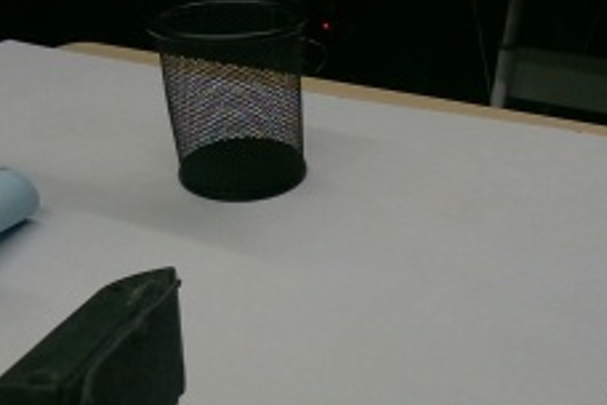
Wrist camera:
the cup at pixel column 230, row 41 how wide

7.4 centimeters

